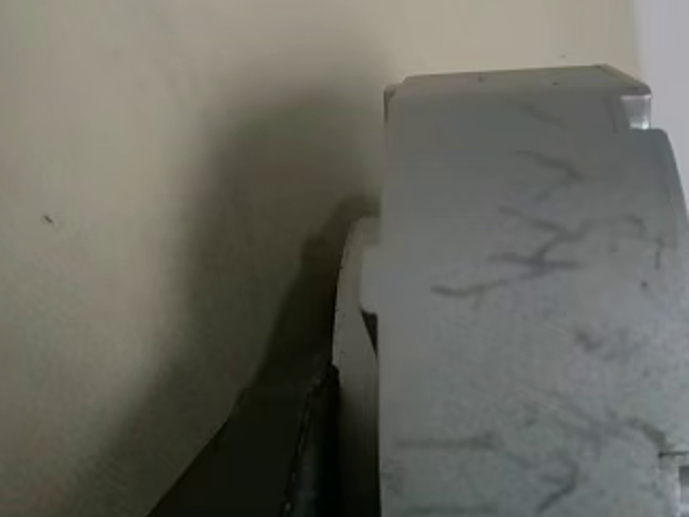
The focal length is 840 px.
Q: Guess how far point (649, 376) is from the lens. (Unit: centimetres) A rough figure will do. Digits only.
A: 7
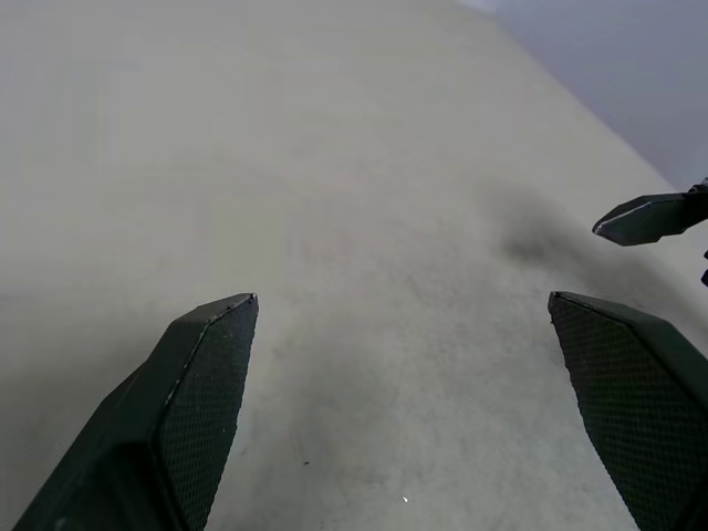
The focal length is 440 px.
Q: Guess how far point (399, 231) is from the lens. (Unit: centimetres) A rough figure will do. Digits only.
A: 23
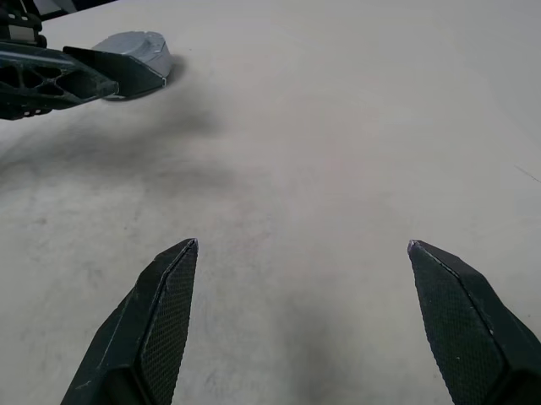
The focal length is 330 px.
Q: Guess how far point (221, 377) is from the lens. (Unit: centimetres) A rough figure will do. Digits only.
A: 14
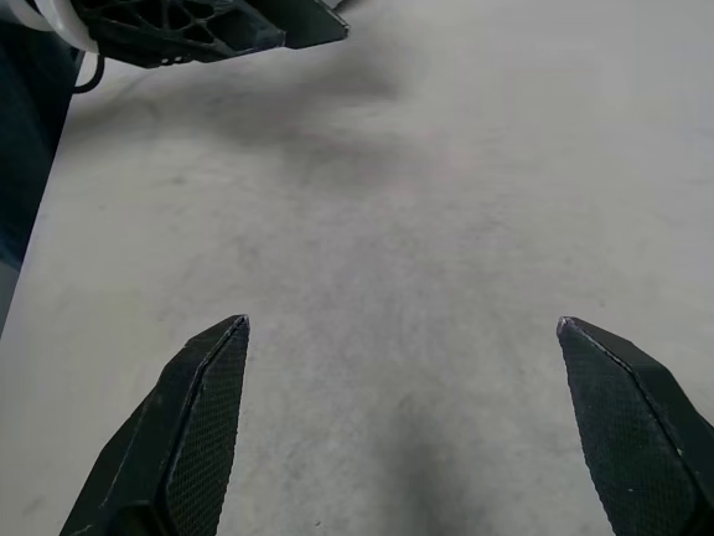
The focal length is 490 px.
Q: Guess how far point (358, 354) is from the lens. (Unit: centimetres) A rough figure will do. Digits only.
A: 18
